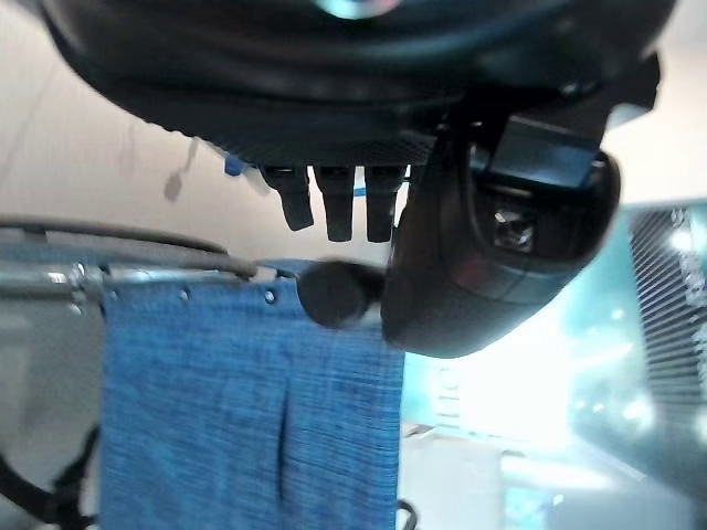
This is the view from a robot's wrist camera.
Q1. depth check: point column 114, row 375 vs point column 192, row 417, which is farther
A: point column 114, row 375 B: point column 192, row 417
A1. A

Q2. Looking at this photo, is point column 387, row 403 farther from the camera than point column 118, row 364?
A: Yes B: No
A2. B

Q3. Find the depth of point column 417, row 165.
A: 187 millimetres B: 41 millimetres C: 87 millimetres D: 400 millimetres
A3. C

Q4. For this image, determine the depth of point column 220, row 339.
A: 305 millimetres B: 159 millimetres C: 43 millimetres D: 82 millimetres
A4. A

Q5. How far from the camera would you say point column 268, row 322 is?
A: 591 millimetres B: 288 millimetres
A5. B

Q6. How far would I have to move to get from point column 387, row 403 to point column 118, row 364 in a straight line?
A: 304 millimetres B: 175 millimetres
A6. A

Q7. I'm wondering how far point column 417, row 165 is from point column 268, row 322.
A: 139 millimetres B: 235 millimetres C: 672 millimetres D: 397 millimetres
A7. B

